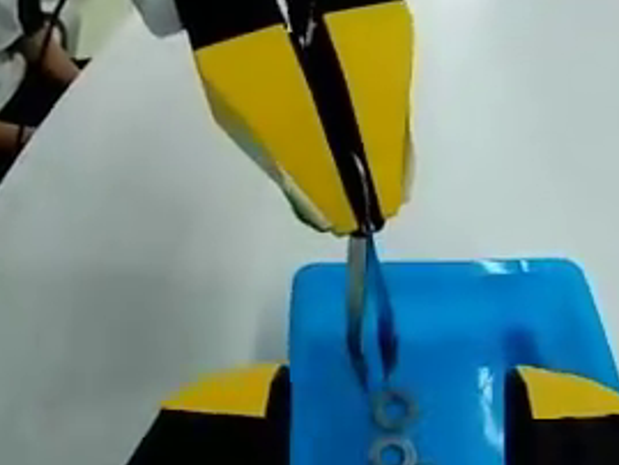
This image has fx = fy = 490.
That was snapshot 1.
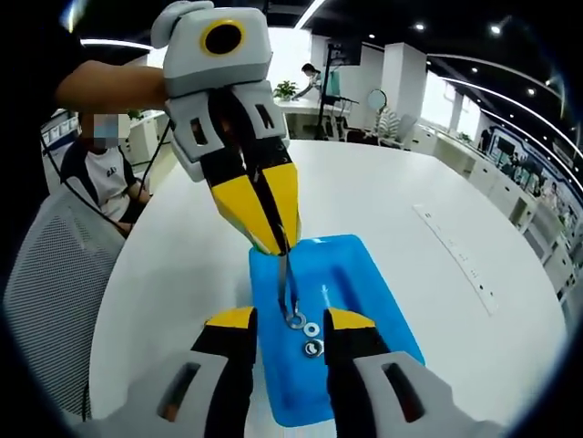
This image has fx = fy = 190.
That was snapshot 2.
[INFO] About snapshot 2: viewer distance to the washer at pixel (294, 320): 0.178 m
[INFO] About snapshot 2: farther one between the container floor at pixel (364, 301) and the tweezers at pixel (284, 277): the container floor
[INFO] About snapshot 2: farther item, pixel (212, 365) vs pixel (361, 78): pixel (361, 78)
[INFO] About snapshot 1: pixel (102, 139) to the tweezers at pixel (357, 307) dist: 0.285 m
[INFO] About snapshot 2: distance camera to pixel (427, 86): 2.864 m
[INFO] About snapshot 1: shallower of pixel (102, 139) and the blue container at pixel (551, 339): the blue container at pixel (551, 339)
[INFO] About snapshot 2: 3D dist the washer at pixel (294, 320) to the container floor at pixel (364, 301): 0.077 m
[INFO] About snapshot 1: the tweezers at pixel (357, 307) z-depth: 0.120 m
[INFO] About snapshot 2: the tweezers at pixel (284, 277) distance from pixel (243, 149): 0.085 m
